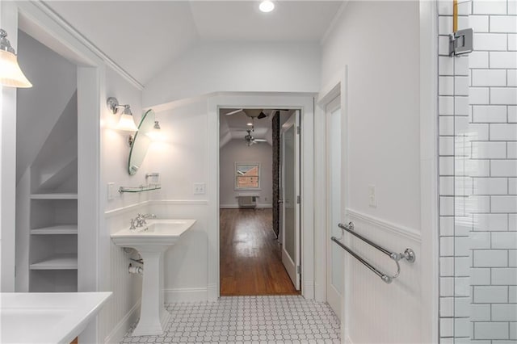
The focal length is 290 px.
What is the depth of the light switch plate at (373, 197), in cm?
166.1
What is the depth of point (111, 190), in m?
2.13
